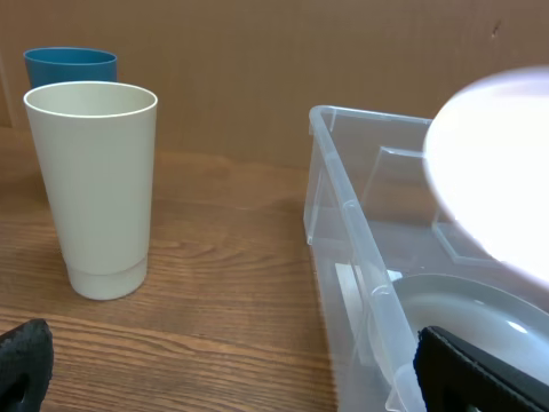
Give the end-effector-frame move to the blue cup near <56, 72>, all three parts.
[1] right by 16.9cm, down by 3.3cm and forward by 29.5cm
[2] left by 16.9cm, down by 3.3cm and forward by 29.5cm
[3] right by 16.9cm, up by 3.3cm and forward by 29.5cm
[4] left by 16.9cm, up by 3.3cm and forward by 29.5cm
4
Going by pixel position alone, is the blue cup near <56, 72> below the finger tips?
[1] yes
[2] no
2
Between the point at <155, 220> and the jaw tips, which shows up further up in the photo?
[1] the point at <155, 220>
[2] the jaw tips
1
